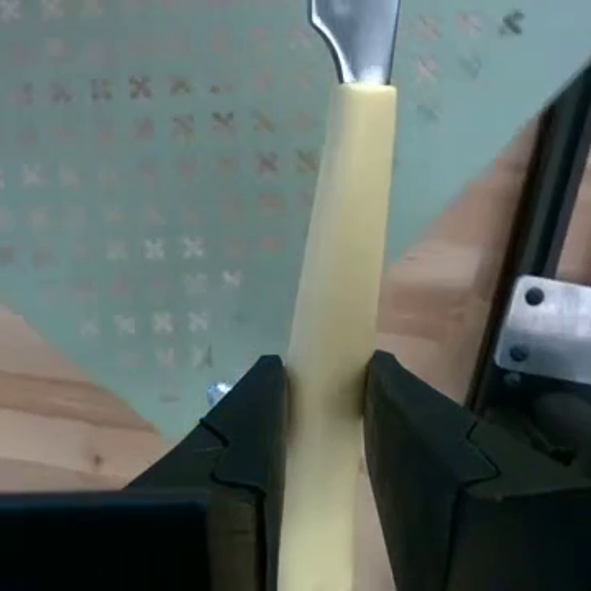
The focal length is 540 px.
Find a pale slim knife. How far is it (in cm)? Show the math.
Position in the image: (327, 445)
Opposite edges: (299, 292), (377, 298)
Apparent span = sqrt((377 - 299)^2 + (298 - 292)^2) = 78 px
Real span: about 1.5 cm
Distance from the camera = focal length * real span / apparent span = 540 * 1.5 / 78 = 10.4 cm
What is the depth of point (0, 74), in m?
0.15
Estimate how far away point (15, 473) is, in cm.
32.2
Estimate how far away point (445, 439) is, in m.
0.07
